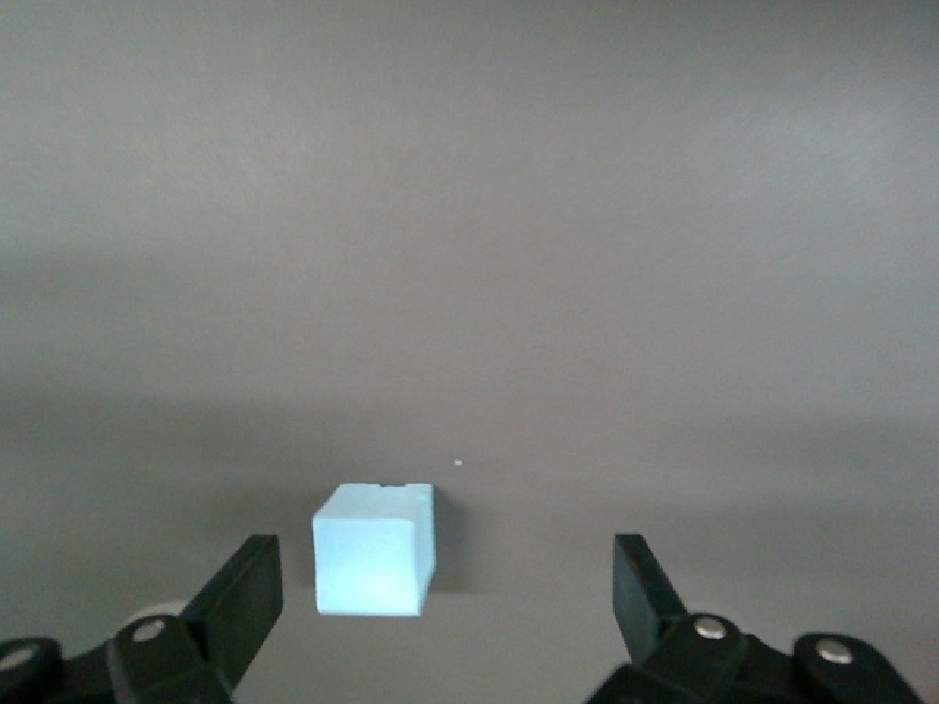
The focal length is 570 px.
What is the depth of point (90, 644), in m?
0.411
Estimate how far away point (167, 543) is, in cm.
39.7
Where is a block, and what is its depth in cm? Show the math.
Location: (373, 528)
Edge pixels: (374, 484), (374, 615)
Span in pixels = 615 - 484 = 131 px
Actual span ~ 7.8 cm
Distance = focal length * actual span / span in pixels = 570 * 7.8 / 131 = 33.9 cm
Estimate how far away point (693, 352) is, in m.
0.354
